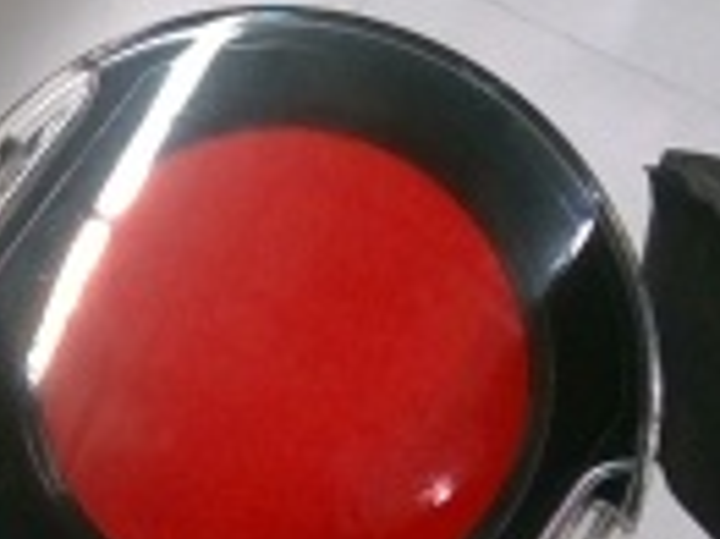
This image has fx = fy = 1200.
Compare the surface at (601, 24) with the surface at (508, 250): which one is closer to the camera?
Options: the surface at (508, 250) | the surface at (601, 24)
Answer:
the surface at (508, 250)
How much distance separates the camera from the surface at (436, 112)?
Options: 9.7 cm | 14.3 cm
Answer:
9.7 cm
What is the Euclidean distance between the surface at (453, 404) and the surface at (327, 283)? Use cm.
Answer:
1.3 cm
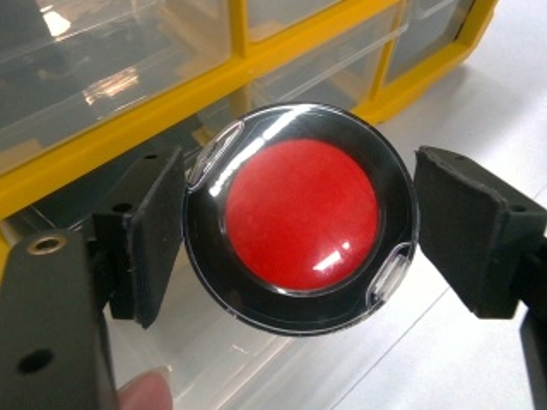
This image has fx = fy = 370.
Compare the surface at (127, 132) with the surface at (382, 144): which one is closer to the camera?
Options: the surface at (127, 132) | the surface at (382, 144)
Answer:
the surface at (382, 144)
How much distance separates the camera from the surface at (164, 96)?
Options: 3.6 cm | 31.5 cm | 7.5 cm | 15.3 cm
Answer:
15.3 cm
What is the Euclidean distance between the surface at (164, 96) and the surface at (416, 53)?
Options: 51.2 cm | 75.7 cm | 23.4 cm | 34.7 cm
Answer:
23.4 cm
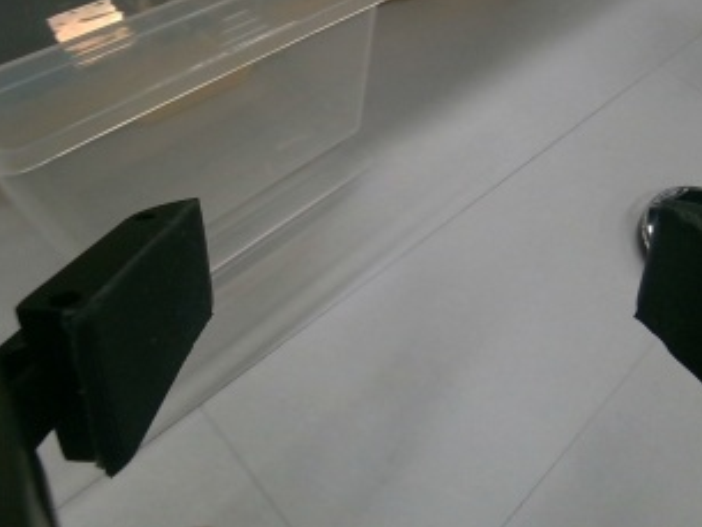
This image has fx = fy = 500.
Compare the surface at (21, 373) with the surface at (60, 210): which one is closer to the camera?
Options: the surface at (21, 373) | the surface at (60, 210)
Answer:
the surface at (21, 373)
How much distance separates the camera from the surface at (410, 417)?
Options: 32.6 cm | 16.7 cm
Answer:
16.7 cm
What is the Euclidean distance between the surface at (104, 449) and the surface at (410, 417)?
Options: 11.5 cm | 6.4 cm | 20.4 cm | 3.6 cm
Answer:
11.5 cm
